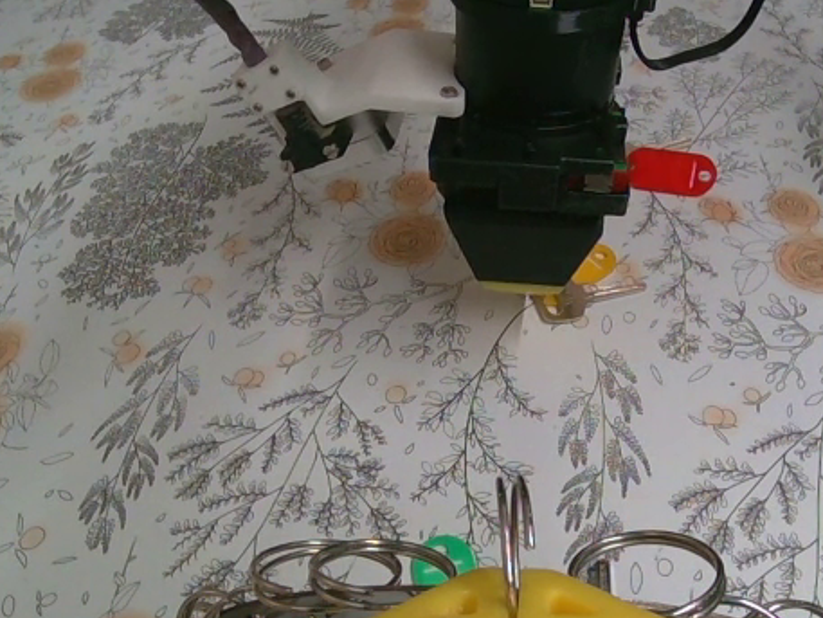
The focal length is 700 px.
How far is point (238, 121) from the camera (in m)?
0.435
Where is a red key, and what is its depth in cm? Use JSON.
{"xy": [672, 175], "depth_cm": 37.0}
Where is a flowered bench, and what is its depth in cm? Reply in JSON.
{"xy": [135, 382], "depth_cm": 31.1}
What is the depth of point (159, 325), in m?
0.332
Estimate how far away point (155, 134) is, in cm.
43.2
